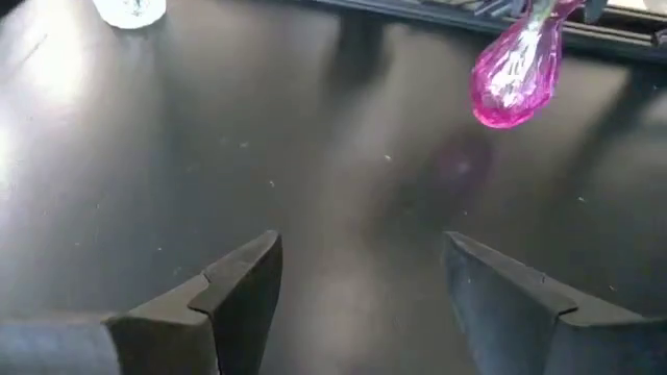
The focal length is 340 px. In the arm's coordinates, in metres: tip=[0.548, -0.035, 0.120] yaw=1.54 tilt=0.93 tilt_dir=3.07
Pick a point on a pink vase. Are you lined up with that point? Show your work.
Pink vase: pixel (517, 66)
Going straight down, the gripper lands at: (342, 327)
Error right in the image ≈ 0.115 m
Error up in the image ≈ 0.153 m
Image right, in the arm's axes = (cos(yaw), sin(yaw)) = (cos(1.54), sin(1.54)) = (0.031, 1.000)
Image up, in the arm's axes = (-sin(yaw), cos(yaw)) = (-1.000, 0.031)
Move = error right * image right + error up * image up = 0.115 * (0.031, 1.000) + 0.153 * (-1.000, 0.031) = (-0.149, 0.120) m
Target = tip + move = (0.548, -0.035) + (-0.149, 0.120) = (0.399, 0.085) m
Length of the move = sqrt((-0.149)^2 + 0.120^2) = 0.191 m
Lined up (within 0.02 m)? 0.191 >= 0.02, so no
